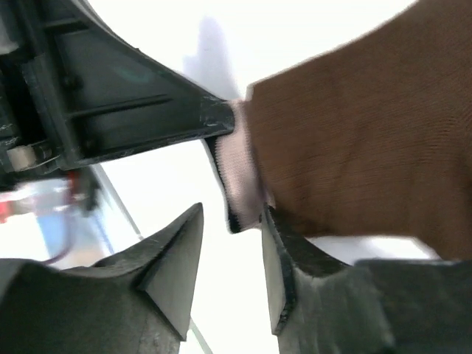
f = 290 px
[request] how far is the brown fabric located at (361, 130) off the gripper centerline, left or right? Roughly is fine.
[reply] Close to 2 inches right.
